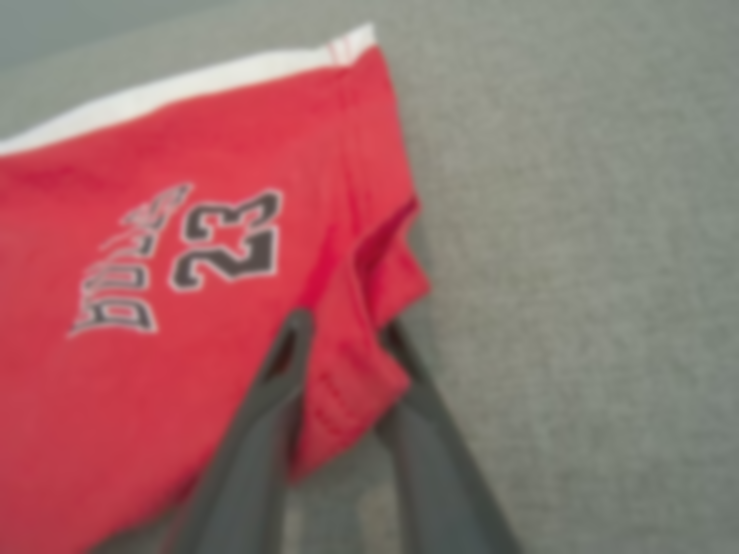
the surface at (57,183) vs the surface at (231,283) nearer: The surface at (231,283).
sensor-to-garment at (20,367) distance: 11.3 cm.
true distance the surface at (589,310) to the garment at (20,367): 15.4 cm.
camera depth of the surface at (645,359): 11.0 cm.
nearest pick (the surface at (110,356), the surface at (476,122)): The surface at (110,356).
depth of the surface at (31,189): 15.3 cm.
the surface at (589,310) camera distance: 11.8 cm.
